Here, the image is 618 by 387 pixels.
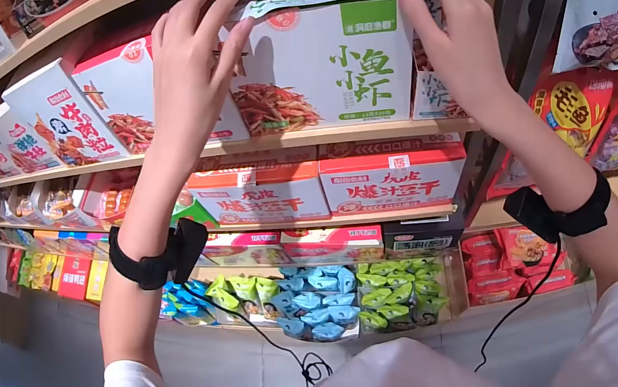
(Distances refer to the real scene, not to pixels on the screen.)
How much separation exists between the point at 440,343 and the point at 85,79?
63.22 inches

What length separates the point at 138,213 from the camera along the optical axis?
0.827 feet

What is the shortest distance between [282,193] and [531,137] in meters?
0.340

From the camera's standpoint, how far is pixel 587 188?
0.636 feet

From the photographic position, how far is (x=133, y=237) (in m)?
0.254

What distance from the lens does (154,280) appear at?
0.271 meters

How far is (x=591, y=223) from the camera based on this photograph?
195 millimetres

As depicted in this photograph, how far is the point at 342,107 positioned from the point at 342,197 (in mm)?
188

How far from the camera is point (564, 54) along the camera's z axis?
29.7cm

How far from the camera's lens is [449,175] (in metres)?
0.440

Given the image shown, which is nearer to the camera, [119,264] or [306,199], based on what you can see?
[119,264]

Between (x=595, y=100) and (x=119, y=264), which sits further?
(x=595, y=100)

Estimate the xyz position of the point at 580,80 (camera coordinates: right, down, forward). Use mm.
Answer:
(454, -187, 390)

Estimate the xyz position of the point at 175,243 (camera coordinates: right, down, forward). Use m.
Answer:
(-0.131, 0.050, 0.300)

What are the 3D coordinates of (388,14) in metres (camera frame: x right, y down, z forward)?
(0.061, -0.145, 0.233)

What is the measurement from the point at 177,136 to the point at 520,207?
0.994ft

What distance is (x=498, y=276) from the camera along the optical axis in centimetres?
73.4

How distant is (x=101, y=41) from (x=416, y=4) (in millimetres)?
323

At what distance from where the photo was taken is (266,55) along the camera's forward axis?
0.898 feet

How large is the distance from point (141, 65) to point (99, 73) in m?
0.060
